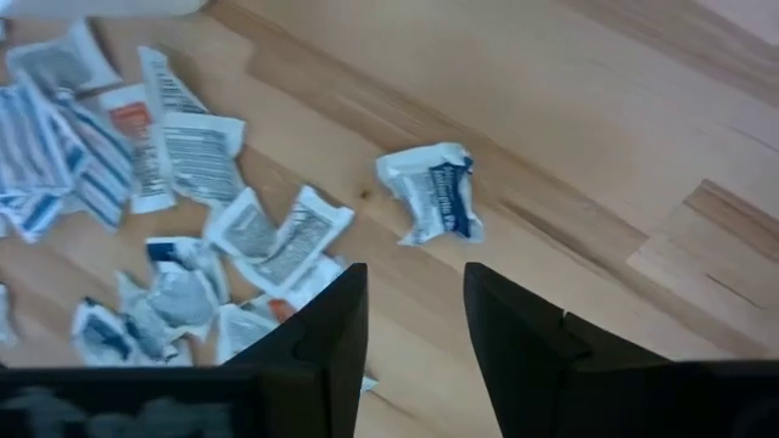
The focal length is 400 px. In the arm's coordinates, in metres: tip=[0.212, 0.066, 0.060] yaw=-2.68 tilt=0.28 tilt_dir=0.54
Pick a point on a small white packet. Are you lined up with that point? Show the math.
Small white packet: at (426, 172)
Where the gripper would land: (457, 203)
Error right in the picture ≈ -0.014 m
Error up in the picture ≈ 0.012 m
Picture right, in the arm's axes = (cos(yaw), sin(yaw)) = (cos(-2.68), sin(-2.68)) = (-0.895, -0.445)
Picture up, in the arm's axes = (-sin(yaw), cos(yaw)) = (0.445, -0.895)
Move = error right * picture right + error up * picture up = -0.014 * (-0.895, -0.445) + 0.012 * (0.445, -0.895) = (0.018, -0.005) m
Goal = tip + move = (0.212, 0.066) + (0.018, -0.005) = (0.230, 0.061) m
Length of the move = sqrt(0.018^2 + (-0.005)^2) = 0.019 m
Lined up (within 0.02 m)? 0.019 < 0.02, so yes
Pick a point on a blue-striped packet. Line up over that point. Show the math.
Blue-striped packet: at (104, 183)
Where the gripper would land: (457, 203)
Error right in the picture ≈ -0.181 m
Error up in the picture ≈ -0.002 m
Picture right, in the arm's axes = (cos(yaw), sin(yaw)) = (cos(-2.68), sin(-2.68)) = (-0.895, -0.445)
Picture up, in the arm's axes = (-sin(yaw), cos(yaw)) = (0.445, -0.895)
Move = error right * picture right + error up * picture up = -0.181 * (-0.895, -0.445) + (-0.002) * (0.445, -0.895) = (0.161, 0.082) m
Goal = tip + move = (0.212, 0.066) + (0.161, 0.082) = (0.373, 0.148) m
Length of the move = sqrt(0.161^2 + 0.082^2) = 0.181 m
Lined up before the move (within 0.02 m)? 0.181 >= 0.02, so no
